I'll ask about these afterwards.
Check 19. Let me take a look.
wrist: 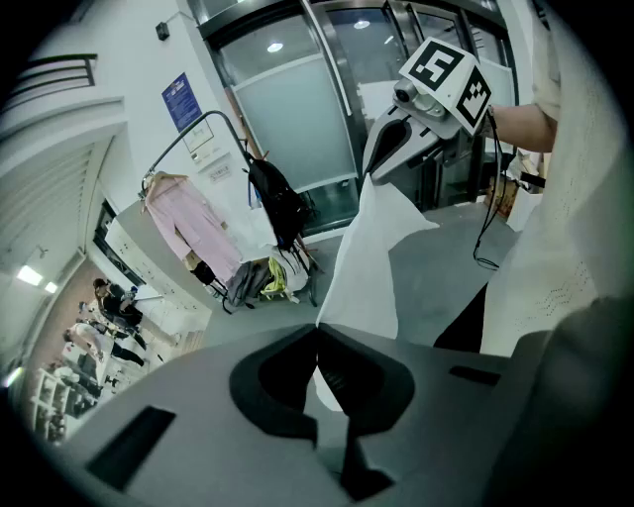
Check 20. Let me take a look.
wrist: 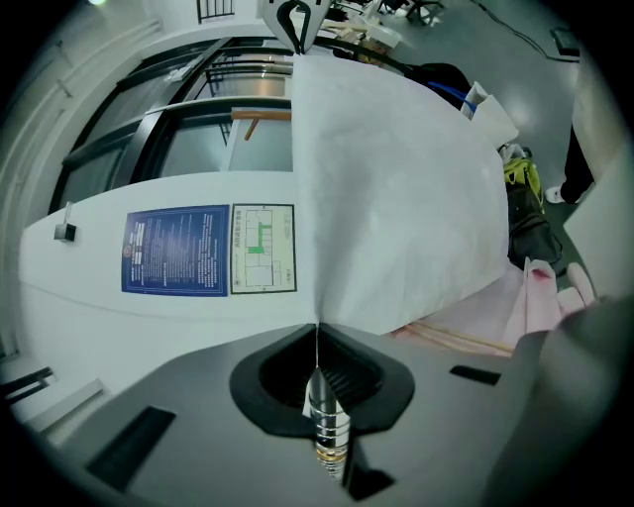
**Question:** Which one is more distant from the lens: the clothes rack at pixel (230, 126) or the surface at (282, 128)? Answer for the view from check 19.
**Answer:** surface at (282, 128)

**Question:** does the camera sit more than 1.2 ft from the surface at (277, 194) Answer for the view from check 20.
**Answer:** Yes.

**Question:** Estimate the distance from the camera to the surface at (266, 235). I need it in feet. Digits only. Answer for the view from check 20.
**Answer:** 1.6

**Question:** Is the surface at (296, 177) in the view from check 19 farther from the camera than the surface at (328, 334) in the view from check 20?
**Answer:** Yes.

